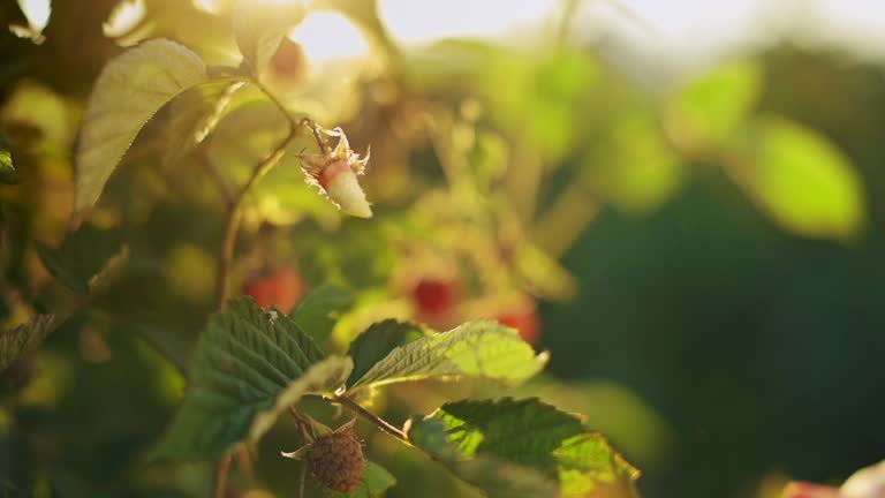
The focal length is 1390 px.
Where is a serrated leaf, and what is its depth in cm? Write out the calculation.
Location: (246, 380)
Edges: (156, 454), (303, 332)
Span in the image = √((303 - 156)² + (454 - 332)²) = 191 px
True span ≈ 4.6 cm
Distance from the camera = focal length · true span / span in the image = 1390 · 4.6 / 191 = 33.5 cm
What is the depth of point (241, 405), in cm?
33.3
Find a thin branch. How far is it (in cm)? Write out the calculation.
Location: (241, 197)
Edges: (216, 306), (282, 105)
Span in the image = √((282 - 216)² + (306 - 105)²) = 212 px
True span ≈ 6.4 cm
Distance from the camera = focal length · true span / span in the image = 1390 · 6.4 / 212 = 42.0 cm
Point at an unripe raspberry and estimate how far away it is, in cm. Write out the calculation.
Location: (337, 461)
Edges: (332, 434), (343, 492)
Span in the image = √((343 - 332)² + (492 - 434)²) = 59 px
True span ≈ 1.6 cm
Distance from the camera = focal length · true span / span in the image = 1390 · 1.6 / 59 = 37.7 cm
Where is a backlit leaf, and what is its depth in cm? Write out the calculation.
Location: (460, 357)
Edges: (354, 383), (545, 355)
Span in the image = √((545 - 354)² + (383 - 355)²) = 193 px
True span ≈ 5.1 cm
Distance from the camera = focal length · true span / span in the image = 1390 · 5.1 / 193 = 36.7 cm
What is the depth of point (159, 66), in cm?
36.0
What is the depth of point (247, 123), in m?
0.498
